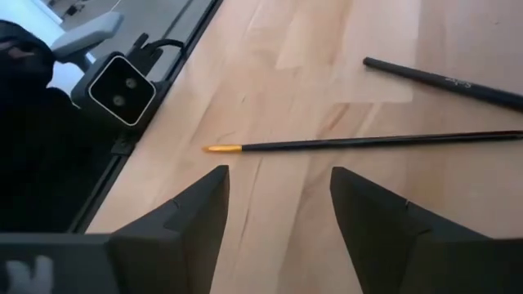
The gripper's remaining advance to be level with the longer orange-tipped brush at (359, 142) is 0.032 meters.
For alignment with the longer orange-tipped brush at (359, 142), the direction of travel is right.
